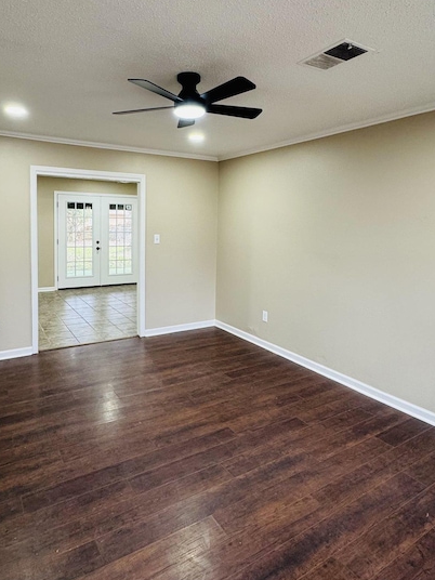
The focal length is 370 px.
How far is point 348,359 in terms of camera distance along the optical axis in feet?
12.6

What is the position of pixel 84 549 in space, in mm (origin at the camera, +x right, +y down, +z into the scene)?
(-661, 1251, 1987)

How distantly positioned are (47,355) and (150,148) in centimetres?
286

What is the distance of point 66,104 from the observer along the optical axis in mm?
2837

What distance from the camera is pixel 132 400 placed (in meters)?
3.45

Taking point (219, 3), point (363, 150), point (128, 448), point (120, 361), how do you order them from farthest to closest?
1. point (120, 361)
2. point (363, 150)
3. point (128, 448)
4. point (219, 3)

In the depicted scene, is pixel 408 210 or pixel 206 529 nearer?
pixel 206 529

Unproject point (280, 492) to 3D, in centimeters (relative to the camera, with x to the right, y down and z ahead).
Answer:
(37, 118, 241)

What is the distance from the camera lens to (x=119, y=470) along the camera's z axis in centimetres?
255

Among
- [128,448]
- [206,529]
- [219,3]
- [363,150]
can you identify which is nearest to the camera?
[219,3]

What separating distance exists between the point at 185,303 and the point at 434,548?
3.91 m

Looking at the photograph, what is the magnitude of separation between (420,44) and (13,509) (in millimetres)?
3417

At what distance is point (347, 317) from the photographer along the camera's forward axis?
379 cm

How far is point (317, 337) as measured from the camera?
414cm

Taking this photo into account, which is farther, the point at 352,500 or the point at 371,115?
the point at 371,115

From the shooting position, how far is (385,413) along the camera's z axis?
337cm

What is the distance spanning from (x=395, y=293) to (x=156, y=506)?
8.23 ft

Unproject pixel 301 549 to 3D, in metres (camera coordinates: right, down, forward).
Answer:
(0.41, 1.26, 2.05)

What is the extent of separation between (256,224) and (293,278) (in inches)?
36.5

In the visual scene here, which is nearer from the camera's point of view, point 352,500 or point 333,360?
point 352,500

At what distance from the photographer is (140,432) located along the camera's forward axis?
297 centimetres

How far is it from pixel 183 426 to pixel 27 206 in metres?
2.97

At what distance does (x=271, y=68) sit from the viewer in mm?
2177
